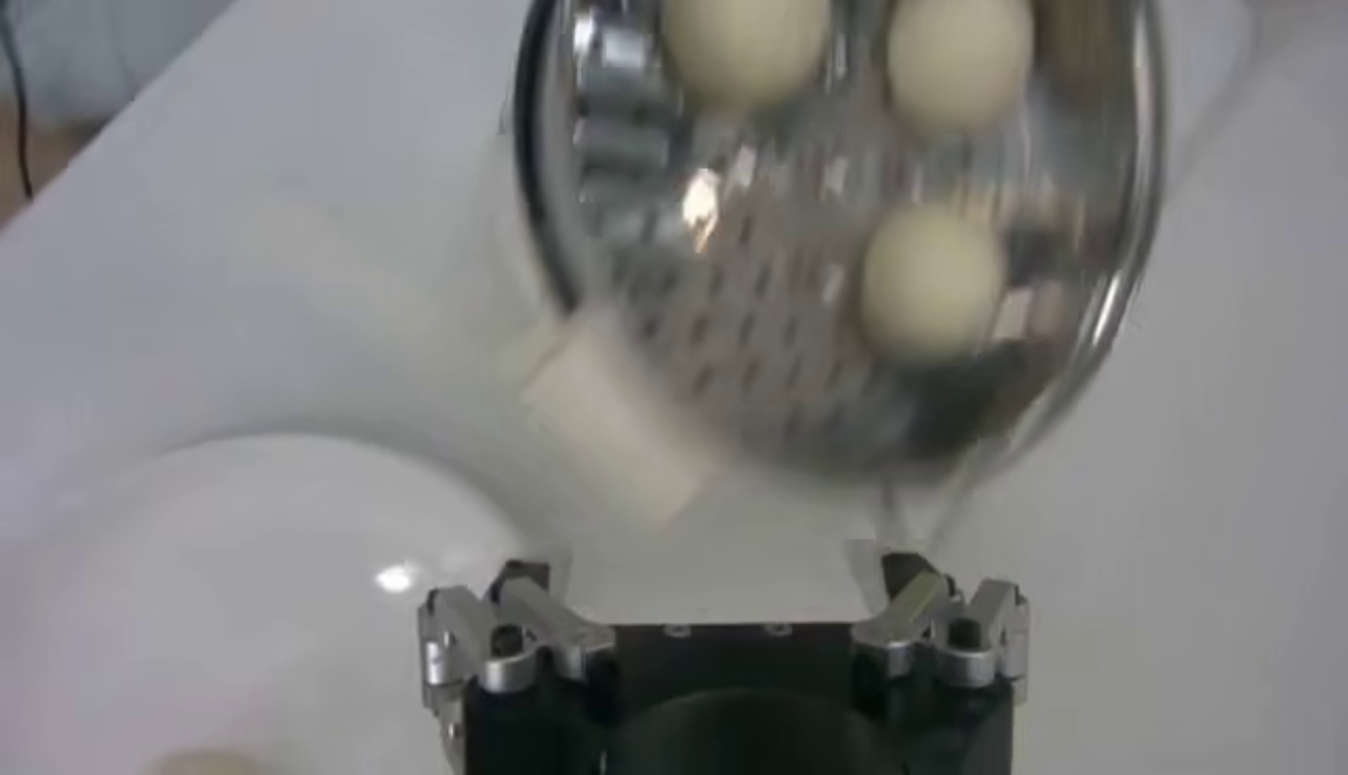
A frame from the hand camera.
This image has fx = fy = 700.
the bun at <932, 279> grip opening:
0.067 meters
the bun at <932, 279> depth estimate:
0.318 meters
